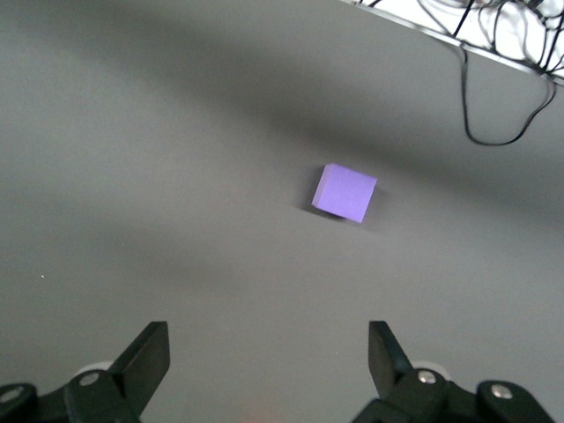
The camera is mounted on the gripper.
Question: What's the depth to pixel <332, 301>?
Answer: approx. 51.0cm

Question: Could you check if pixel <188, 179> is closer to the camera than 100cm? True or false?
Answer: true

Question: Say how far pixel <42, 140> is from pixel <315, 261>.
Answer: approx. 42.4cm

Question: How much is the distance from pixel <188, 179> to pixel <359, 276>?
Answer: approx. 28.8cm

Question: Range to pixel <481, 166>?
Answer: approx. 50.2cm

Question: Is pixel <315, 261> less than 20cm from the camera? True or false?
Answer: false

